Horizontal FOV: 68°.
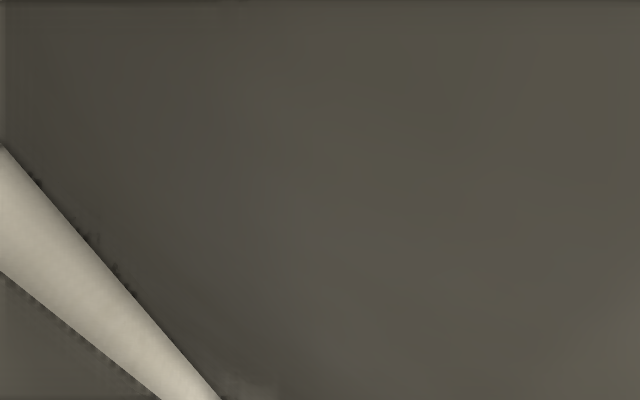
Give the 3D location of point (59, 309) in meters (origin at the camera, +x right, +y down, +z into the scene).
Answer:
(-0.318, 0.134, 0.583)

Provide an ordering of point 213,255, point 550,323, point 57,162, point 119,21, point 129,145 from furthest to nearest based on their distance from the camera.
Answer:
point 57,162
point 213,255
point 129,145
point 119,21
point 550,323

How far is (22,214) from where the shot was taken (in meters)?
0.484

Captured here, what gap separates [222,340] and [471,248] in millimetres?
418

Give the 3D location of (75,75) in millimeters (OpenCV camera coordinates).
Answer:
(-108, -55, 211)

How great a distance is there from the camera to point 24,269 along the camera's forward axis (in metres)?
0.515

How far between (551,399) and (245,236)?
143mm

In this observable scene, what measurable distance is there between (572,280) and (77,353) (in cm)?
12.2

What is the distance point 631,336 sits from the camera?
11.9 centimetres

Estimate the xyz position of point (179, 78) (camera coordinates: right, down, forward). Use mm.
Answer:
(-47, -40, 159)

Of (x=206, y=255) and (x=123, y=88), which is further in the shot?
(x=206, y=255)

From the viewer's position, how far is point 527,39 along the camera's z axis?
81 mm

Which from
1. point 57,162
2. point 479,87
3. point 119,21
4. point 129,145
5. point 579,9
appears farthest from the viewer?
point 57,162

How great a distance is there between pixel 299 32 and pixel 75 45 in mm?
122

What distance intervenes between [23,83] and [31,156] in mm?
154

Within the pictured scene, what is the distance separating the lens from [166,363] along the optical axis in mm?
860

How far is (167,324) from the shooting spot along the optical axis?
690 millimetres

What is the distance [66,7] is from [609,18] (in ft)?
0.561

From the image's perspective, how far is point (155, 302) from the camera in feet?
1.954

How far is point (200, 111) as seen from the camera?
167mm

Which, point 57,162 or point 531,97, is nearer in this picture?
point 531,97

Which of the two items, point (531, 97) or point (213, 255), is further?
point (213, 255)

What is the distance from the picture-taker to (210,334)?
0.520m
